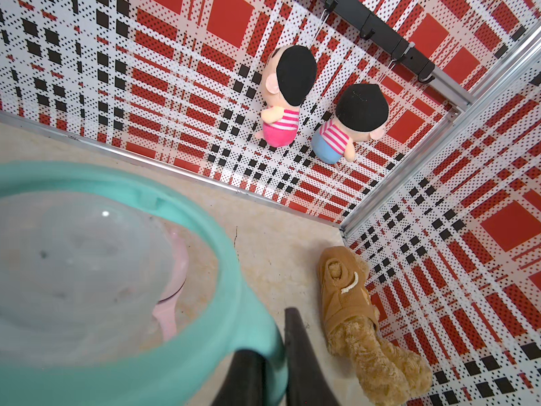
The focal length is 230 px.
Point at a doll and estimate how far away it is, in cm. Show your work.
Location: (290, 69)
Opposite edges: (260, 87), (303, 101)
Apparent span = √((303 - 260)² + (101 - 87)²) = 45 px
Real span ≈ 8.3 cm
Distance = focal length × real span / apparent span = 230 × 8.3 / 45 = 42.4 cm
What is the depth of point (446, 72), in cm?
50.2
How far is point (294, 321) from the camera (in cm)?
8.5
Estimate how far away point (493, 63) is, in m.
0.498
